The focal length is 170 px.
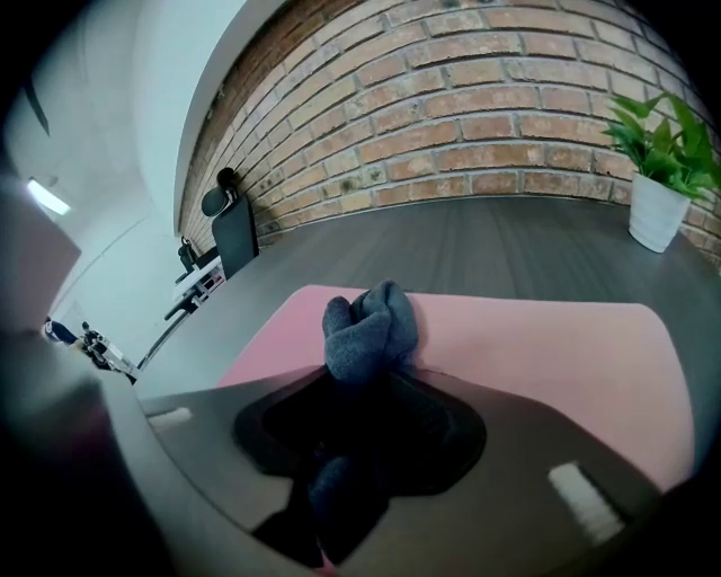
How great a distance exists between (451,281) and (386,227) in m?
0.20

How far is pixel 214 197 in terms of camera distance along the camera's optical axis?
2.052ft

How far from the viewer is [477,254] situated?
0.603 ft

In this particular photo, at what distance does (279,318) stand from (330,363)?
0.15 m

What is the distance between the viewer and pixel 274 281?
318 mm

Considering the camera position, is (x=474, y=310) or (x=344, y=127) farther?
(x=344, y=127)

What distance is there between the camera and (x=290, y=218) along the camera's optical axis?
0.66m

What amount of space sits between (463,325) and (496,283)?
0.06 meters

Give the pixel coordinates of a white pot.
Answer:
[657,212]

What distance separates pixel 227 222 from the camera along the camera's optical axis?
2.253 feet

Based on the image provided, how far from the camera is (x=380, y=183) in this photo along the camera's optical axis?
41.1 centimetres

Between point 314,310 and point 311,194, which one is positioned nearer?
point 314,310

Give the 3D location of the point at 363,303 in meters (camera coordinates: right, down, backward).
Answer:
(0.002, 0.017, -0.122)

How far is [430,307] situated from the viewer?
15.1 cm

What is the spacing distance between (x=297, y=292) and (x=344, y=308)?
0.16 metres

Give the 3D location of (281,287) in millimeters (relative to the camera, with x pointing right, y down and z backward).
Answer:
(-140, 13, -285)

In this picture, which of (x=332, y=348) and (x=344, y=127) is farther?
(x=344, y=127)

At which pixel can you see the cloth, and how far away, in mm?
[372,323], 101 mm

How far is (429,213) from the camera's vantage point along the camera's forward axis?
32.1cm
